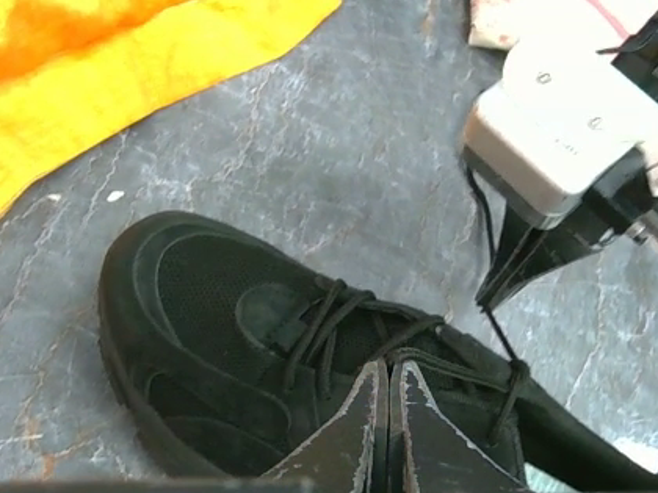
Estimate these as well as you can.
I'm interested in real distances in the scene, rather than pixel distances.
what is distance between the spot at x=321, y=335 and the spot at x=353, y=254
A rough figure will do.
Straight line: 128 mm.
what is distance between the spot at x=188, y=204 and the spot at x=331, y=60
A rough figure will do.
Straight line: 155 mm.
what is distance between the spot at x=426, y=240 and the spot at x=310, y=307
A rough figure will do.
Straight line: 152 mm.
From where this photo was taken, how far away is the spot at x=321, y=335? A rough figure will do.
About 233 mm from the camera.
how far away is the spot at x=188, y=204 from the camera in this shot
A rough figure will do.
Somewhere near 339 mm.
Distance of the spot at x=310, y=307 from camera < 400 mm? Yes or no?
Yes.
